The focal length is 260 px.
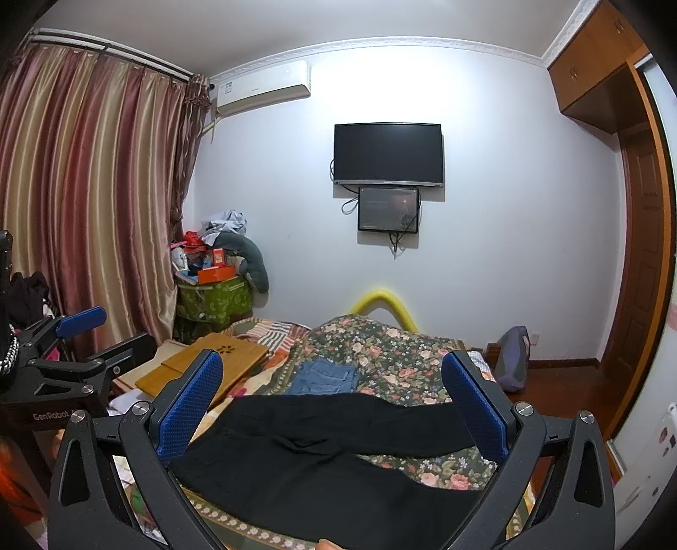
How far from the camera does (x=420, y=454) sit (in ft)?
1.505

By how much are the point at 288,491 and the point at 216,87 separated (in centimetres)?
289.2

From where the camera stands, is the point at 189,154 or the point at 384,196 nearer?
the point at 384,196

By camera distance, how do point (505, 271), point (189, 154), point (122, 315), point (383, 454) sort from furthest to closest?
point (189, 154) > point (505, 271) > point (122, 315) > point (383, 454)

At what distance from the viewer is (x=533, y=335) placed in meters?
1.551

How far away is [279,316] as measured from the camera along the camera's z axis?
211.5cm

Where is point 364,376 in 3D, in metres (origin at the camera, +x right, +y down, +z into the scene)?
(0.114, 0.324, 0.846)

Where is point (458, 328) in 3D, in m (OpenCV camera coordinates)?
(0.931, 0.346, 1.734)

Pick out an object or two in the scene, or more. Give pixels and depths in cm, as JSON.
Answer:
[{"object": "pants", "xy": [322, 457], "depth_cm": 40.4}]

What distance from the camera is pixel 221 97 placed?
5.707ft

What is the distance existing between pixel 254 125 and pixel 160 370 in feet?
6.392

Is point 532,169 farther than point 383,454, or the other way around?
point 532,169

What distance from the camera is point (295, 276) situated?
6.573ft

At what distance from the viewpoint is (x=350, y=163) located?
1.641 m

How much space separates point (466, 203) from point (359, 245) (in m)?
0.813

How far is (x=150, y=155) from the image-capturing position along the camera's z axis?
1479mm

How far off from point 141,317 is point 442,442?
187.0 centimetres

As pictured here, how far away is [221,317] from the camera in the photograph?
1.720 meters
